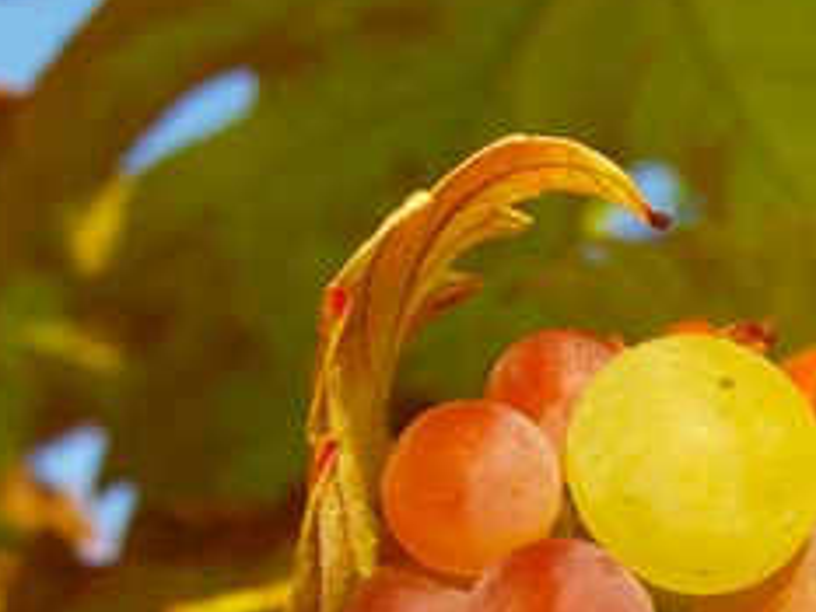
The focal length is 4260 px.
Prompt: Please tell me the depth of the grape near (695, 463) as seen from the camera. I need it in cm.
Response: Approx. 29.3 cm

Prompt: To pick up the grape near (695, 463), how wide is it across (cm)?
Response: Approx. 1.8 cm

